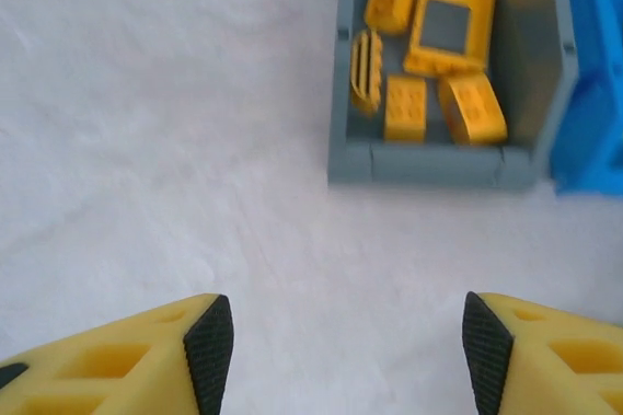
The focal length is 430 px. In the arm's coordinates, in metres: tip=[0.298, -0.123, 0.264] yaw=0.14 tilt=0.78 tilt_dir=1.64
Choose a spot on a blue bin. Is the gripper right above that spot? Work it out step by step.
Blue bin: pixel (597, 108)
Going straight down, the gripper lands at: (321, 304)
Offset right in the picture ≈ 0.178 m
Offset up in the picture ≈ 0.121 m
Picture right, in the arm's axes = (cos(yaw), sin(yaw)) = (cos(0.14), sin(0.14)) = (0.990, 0.140)
Picture up, in the arm's axes = (-sin(yaw), cos(yaw)) = (-0.140, 0.990)
Move = offset right · picture right + offset up · picture up = 0.178 · (0.990, 0.140) + 0.121 · (-0.140, 0.990) = (0.159, 0.145) m
New position = tip + move = (0.298, -0.123) + (0.159, 0.145) = (0.457, 0.022) m
Distance to move = √(0.159² + 0.145²) = 0.215 m
Lined up (within 0.02 m)? 0.215 ≥ 0.02, so no
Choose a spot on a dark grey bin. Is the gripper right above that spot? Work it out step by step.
Dark grey bin: pixel (438, 163)
Going straight down, the gripper lands at: (321, 304)
Offset right in the picture ≈ 0.080 m
Offset up in the picture ≈ 0.095 m
Picture right, in the arm's axes = (cos(yaw), sin(yaw)) = (cos(0.14), sin(0.14)) = (0.990, 0.140)
Picture up, in the arm's axes = (-sin(yaw), cos(yaw)) = (-0.140, 0.990)
Move = offset right · picture right + offset up · picture up = 0.080 · (0.990, 0.140) + 0.095 · (-0.140, 0.990) = (0.066, 0.105) m
New position = tip + move = (0.298, -0.123) + (0.066, 0.105) = (0.364, -0.018) m
Distance to move = √(0.066² + 0.105²) = 0.124 m
Lined up (within 0.02 m)? 0.124 ≥ 0.02, so no
